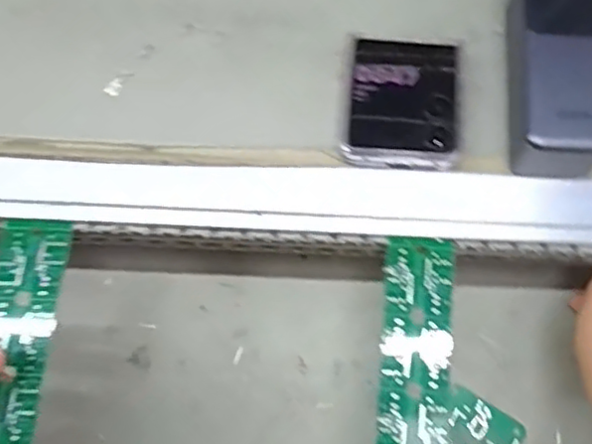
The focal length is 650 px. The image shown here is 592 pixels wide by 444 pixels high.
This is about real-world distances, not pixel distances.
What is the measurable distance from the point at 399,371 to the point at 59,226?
23.0 cm

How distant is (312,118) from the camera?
0.42 metres

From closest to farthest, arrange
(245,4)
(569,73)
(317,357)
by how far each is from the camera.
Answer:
(569,73) < (245,4) < (317,357)

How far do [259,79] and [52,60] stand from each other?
0.14 metres

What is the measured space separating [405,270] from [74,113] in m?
0.23

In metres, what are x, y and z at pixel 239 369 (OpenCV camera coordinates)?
(-0.039, 0.108, 0.498)

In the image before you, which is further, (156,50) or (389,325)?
(156,50)

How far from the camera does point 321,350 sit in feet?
1.62

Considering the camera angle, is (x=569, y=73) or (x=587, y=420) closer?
(x=569, y=73)

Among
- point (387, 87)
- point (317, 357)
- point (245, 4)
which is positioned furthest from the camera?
point (317, 357)

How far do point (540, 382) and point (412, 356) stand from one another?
0.14 m

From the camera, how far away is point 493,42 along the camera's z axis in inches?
16.52

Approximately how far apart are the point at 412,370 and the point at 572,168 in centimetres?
16.1

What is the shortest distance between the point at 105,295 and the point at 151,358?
0.196 ft

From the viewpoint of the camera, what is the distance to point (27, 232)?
42.8 centimetres

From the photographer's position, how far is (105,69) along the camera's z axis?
1.448 ft

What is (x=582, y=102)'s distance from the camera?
36.4cm

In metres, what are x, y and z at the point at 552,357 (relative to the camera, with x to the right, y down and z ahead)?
(0.192, 0.101, 0.472)

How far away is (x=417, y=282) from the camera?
15.73 inches

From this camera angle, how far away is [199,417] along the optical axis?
0.49m

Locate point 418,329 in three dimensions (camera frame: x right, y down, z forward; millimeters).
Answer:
(75, 65, 393)

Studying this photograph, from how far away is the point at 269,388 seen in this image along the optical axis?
494mm

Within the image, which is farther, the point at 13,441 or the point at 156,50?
the point at 156,50
